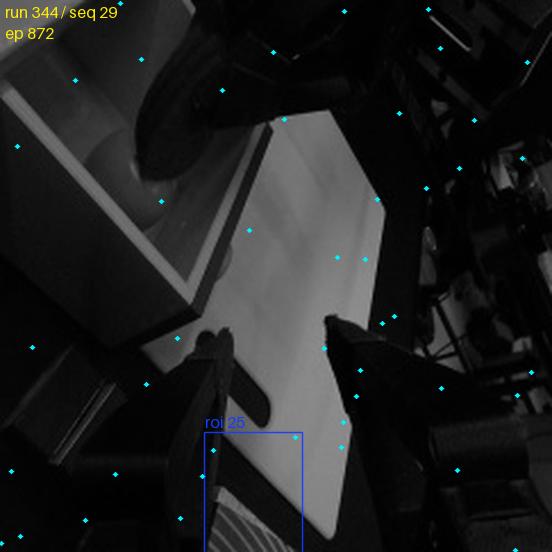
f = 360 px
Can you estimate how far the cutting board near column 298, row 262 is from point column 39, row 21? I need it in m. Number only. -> 0.270
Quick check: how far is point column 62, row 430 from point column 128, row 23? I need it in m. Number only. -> 0.176
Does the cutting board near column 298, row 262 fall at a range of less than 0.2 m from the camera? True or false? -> false
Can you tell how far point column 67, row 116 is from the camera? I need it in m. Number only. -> 0.232
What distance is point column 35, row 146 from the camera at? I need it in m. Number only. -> 0.134
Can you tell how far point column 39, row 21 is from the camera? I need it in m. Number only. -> 0.125
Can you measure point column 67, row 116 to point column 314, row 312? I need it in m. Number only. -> 0.246
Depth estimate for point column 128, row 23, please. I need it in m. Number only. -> 0.214
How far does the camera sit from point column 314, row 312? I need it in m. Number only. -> 0.366
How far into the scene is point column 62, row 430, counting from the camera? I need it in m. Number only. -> 0.159
